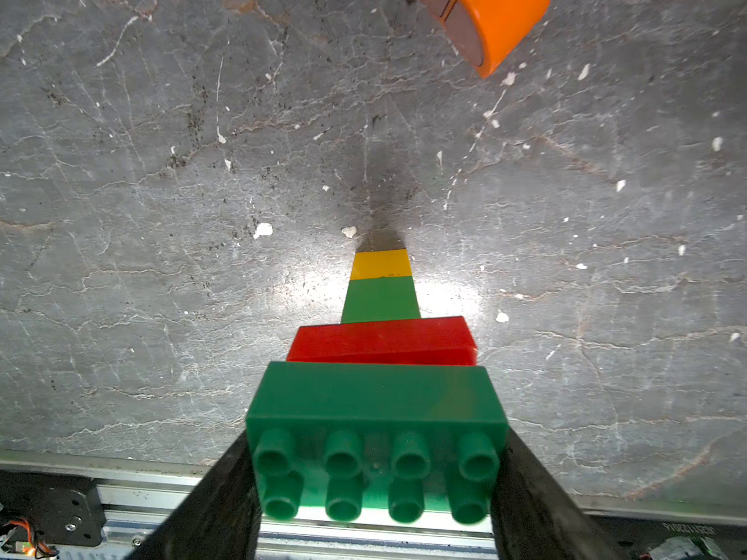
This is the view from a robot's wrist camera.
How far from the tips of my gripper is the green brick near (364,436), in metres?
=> Around 0.025 metres, I'd say.
